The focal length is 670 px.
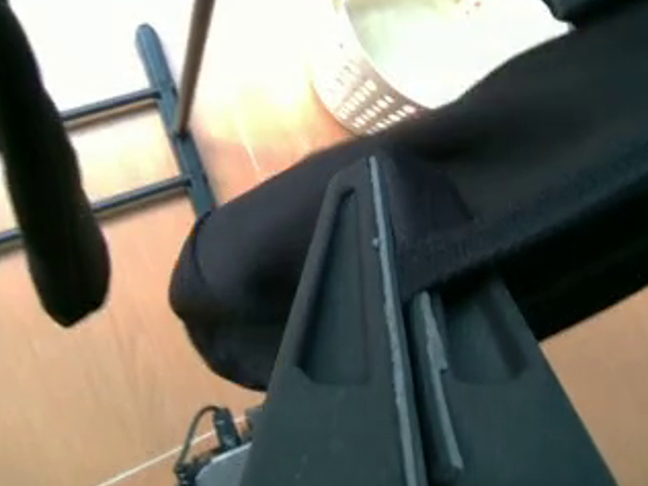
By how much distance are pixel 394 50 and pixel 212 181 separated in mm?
424

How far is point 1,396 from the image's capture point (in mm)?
1076

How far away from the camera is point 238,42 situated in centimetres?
123.1

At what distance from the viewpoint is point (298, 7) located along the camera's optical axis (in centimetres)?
126.9

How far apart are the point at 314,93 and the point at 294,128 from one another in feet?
0.266

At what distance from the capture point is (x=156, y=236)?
115.7 cm

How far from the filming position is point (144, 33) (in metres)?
1.176

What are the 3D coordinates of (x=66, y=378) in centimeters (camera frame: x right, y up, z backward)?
(-41.6, -21.8, -110.3)

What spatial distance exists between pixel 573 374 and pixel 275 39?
33.62 inches

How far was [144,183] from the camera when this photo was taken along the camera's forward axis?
1.163m

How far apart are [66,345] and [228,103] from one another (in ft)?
1.635

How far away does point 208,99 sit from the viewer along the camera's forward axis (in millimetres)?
1209

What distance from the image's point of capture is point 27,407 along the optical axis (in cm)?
108.4

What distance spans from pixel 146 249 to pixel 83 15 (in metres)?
0.428

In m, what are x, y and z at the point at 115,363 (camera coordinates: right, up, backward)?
(-0.343, -0.199, -1.124)

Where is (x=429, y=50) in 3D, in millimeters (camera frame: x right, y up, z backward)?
(202, 370, -1271)

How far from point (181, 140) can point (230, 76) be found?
0.158 meters

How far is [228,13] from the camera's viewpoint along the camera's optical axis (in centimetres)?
123.3
